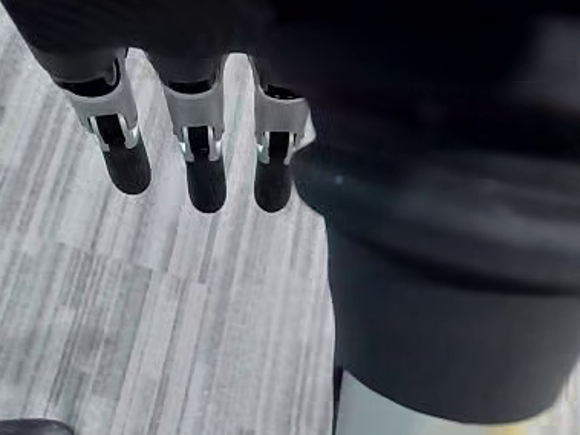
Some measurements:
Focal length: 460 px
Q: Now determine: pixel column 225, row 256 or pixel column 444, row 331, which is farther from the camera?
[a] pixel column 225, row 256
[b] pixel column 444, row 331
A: [a]
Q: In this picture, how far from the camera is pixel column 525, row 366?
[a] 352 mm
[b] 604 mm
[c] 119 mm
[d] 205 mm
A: [c]
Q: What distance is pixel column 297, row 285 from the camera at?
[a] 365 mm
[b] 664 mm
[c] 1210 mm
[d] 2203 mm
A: [b]
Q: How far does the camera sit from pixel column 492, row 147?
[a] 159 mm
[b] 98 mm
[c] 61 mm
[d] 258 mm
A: [b]
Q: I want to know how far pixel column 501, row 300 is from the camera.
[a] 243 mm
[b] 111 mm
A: [b]
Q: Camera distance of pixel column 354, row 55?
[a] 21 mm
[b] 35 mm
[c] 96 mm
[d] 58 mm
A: [c]
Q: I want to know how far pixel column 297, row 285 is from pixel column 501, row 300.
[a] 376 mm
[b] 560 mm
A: [b]
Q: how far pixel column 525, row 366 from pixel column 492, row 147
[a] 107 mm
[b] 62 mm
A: [b]
